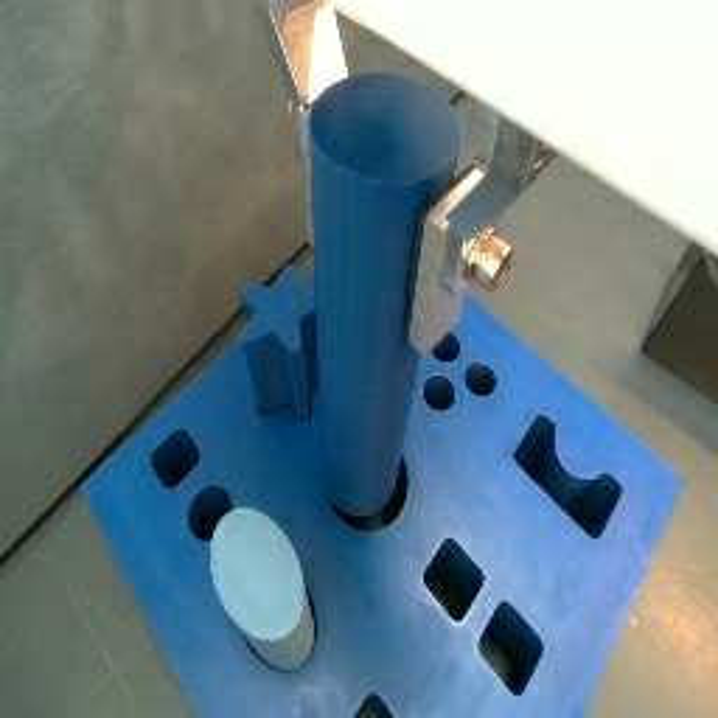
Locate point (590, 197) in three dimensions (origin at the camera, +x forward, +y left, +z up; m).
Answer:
(0.415, -0.228, 0.117)

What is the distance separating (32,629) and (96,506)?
0.078 m

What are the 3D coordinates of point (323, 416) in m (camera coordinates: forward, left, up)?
(0.190, 0.011, -0.018)

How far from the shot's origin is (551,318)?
0.348 metres

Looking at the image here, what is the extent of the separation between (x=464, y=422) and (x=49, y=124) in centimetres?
28.6

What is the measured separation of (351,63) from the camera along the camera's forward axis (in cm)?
40.0

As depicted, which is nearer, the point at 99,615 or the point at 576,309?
the point at 99,615

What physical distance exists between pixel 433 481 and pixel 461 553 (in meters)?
0.031

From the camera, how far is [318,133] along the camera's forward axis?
4.61 inches

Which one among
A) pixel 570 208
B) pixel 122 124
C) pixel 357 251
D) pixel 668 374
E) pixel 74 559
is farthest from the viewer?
pixel 570 208

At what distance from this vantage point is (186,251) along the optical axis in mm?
320

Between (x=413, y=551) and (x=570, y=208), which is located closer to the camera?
(x=413, y=551)

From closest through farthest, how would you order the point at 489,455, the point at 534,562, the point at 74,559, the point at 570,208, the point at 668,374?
the point at 534,562 < the point at 489,455 < the point at 74,559 < the point at 668,374 < the point at 570,208

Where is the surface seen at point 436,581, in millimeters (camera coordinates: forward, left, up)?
(257, -50, -97)

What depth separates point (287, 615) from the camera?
0.516 ft

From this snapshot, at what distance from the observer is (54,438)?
0.886ft

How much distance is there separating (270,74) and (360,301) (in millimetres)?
283

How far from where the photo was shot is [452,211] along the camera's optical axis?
0.108 m

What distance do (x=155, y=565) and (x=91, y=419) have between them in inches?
4.33

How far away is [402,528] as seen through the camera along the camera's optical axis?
0.223m

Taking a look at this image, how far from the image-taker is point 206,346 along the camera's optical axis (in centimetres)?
33.5

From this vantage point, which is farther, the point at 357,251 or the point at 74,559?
the point at 74,559

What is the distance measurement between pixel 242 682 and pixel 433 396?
157 mm
